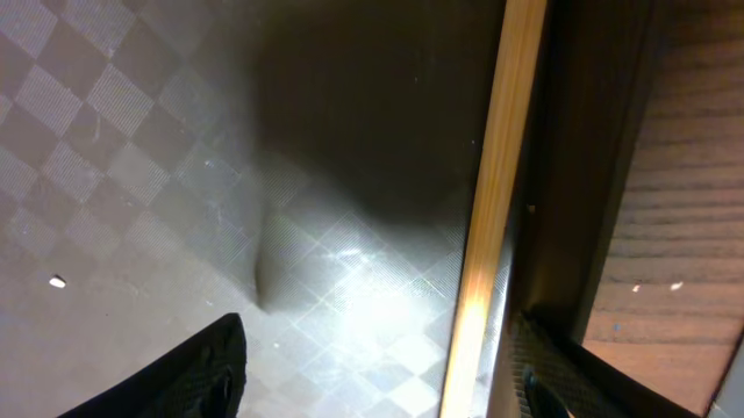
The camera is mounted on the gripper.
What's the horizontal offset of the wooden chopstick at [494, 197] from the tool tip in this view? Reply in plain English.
Maybe 30 mm right.
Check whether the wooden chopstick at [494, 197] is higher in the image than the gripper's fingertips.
Yes.
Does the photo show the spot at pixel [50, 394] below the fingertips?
Yes.
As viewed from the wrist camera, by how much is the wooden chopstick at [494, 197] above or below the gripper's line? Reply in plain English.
Jog 36 mm up.
